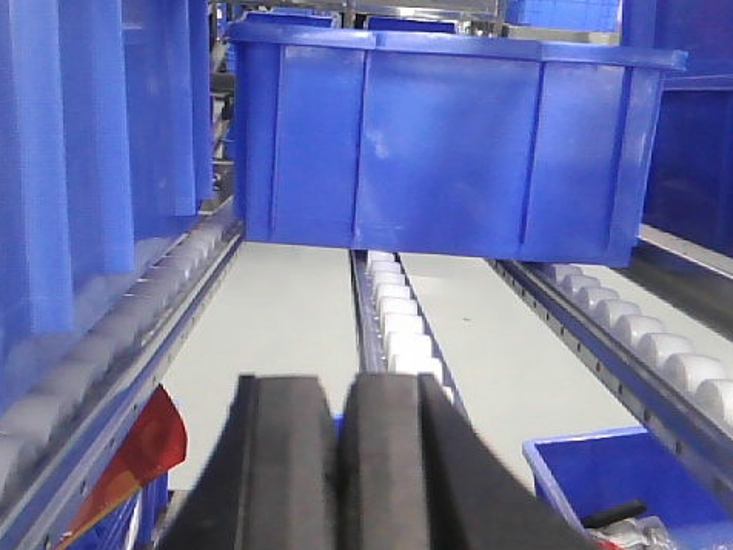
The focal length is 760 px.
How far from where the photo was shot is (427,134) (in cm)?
60.7

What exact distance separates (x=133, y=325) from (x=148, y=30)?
0.192 m

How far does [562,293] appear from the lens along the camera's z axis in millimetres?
537

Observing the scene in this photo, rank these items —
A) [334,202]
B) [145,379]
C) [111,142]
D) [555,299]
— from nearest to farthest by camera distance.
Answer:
1. [111,142]
2. [145,379]
3. [555,299]
4. [334,202]

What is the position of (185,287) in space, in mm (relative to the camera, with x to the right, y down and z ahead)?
(-128, 9, 532)

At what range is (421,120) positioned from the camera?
0.603 m

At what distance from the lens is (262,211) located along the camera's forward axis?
60.1 cm

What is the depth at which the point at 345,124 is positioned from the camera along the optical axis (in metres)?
0.599

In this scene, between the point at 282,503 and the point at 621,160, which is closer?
the point at 282,503

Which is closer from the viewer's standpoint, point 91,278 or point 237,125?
point 91,278

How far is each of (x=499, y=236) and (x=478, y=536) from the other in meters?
0.551

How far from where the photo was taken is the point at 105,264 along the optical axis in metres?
0.340

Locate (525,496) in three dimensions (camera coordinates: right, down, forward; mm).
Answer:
(17, 23, 84)

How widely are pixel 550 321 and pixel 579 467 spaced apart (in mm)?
681

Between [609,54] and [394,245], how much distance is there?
22.4cm

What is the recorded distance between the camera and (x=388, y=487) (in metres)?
0.089

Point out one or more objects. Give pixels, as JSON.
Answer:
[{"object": "red-orange packet", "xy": [143, 452]}]

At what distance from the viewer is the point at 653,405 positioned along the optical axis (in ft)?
1.293
